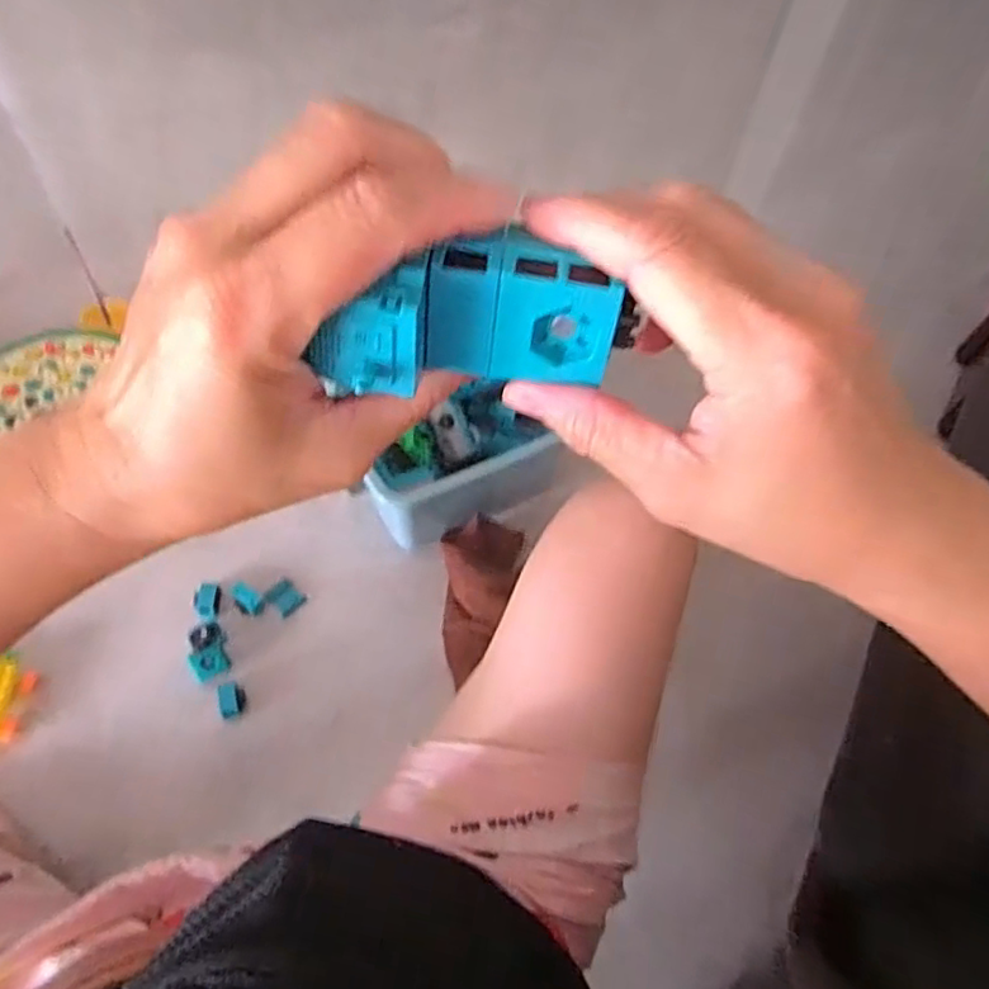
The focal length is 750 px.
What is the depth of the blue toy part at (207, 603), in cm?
84.9
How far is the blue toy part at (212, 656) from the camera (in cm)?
82.4
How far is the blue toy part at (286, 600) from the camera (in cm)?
87.6
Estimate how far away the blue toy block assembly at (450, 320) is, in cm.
19.7
